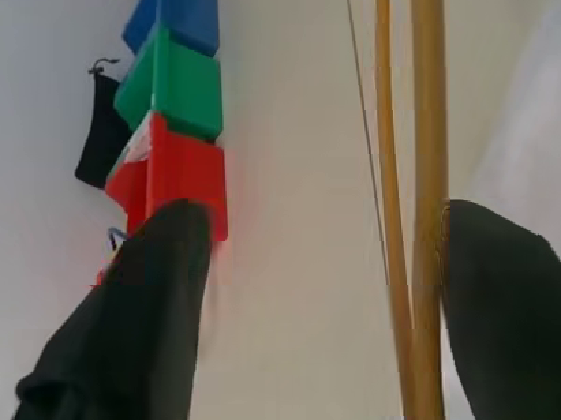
Q: Depth order question: does the point at x=83, y=180 come after the point at x=464, y=370 going away from the camera?
A: Yes
Q: From this vantage point, how far off is the point at x=542, y=68, in cm? No need to be exact.
A: 20
Q: what depth is the point at x=448, y=323 at
Give it in cm. No need to be exact.
A: 9
Q: What distance is the point at x=359, y=131 from the camera at, in cm? No need to be exact.
A: 35
Q: Of the point at x=350, y=117 and the point at x=119, y=191, which sits deeper in the scene?
A: point at x=119, y=191
